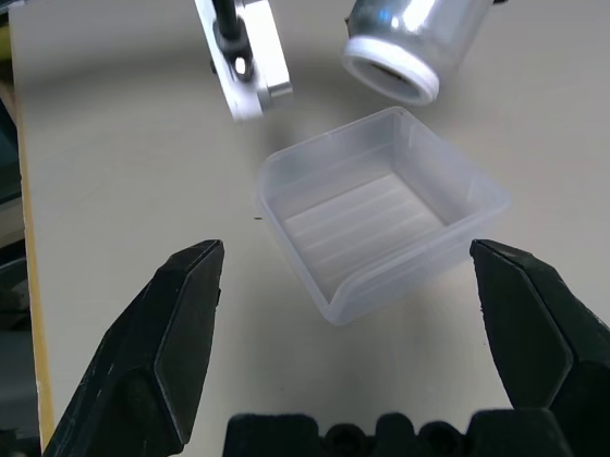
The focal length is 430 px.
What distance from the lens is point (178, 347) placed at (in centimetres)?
8.5

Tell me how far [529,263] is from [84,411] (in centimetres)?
9.4

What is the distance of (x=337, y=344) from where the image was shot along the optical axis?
0.204m

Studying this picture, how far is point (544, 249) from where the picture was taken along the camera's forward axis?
8.75 inches

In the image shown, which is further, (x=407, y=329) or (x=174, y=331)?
(x=407, y=329)

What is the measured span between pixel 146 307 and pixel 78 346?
6.02 inches

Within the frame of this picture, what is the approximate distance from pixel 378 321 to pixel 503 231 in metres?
0.088

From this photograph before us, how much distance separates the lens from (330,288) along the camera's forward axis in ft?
0.718

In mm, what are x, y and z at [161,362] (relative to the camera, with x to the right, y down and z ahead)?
(-26, 24, 77)

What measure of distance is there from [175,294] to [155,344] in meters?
0.015

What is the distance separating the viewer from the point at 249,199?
26.8 cm

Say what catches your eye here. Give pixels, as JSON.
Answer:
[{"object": "box", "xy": [379, 214]}]

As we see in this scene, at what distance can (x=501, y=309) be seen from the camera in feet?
0.338

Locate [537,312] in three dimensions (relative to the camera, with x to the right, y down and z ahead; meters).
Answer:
(0.047, 0.017, 0.086)

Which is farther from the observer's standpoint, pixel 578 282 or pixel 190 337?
pixel 578 282

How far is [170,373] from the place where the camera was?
0.264 feet

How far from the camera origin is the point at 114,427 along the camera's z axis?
68 mm

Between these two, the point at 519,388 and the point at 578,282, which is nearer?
the point at 519,388
